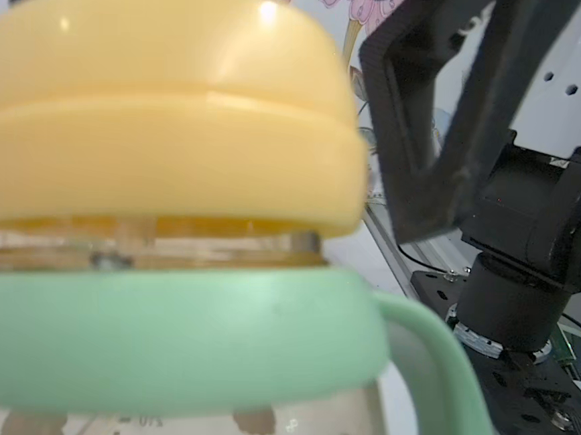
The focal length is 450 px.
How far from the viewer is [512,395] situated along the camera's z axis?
13.87 inches

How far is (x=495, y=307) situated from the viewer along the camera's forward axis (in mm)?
383

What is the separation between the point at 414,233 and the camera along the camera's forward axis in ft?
0.36

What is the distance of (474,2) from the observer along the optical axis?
0.13 metres

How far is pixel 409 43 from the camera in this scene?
0.14 m

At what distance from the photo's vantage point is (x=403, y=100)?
0.13 meters

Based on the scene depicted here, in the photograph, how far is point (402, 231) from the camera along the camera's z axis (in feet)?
0.37

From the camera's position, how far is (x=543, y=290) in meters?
0.37

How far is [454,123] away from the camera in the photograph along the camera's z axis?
10.3 centimetres
